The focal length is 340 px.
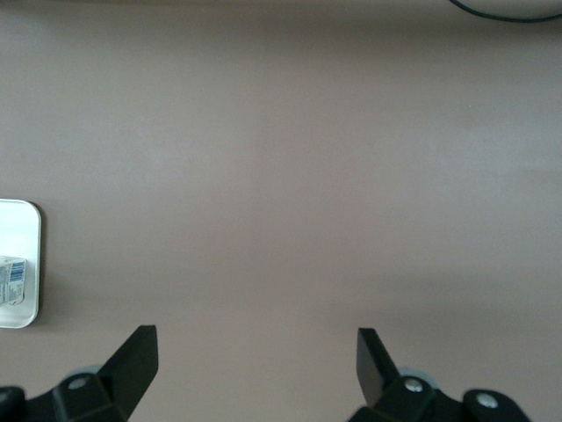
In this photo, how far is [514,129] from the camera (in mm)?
559

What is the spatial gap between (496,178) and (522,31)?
0.24 metres

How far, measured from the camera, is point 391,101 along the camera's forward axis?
560 mm

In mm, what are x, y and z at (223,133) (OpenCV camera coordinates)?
(-100, -132, 567)

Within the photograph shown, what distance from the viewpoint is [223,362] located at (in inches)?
23.16

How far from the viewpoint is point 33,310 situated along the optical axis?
0.57m

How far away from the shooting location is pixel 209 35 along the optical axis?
0.56m

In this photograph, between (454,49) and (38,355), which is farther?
(38,355)

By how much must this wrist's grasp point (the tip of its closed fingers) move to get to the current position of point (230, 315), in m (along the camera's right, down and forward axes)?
(-0.080, 0.117, 0.420)

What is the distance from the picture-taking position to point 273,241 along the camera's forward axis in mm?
575

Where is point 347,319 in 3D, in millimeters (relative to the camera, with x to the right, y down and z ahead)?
(110, 183, 580)

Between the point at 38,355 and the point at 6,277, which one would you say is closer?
the point at 6,277

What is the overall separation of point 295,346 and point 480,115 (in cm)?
49.8

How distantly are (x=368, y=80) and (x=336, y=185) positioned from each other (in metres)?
0.18

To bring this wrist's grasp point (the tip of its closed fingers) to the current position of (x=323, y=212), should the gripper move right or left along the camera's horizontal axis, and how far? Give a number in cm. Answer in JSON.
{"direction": "right", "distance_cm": 7.8}

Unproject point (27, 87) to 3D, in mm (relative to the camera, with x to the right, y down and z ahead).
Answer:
(-431, -211, 568)

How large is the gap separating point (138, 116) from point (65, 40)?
0.17 meters

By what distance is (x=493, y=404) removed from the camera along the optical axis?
0.305 ft

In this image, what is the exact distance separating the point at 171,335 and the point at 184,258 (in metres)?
0.14

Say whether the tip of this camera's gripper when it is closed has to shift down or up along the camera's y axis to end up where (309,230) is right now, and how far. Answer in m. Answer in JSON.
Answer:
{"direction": "up", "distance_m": 0.029}

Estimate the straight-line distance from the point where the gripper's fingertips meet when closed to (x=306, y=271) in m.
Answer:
0.42

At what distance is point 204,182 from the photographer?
57.2 cm

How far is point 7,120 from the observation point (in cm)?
57.1
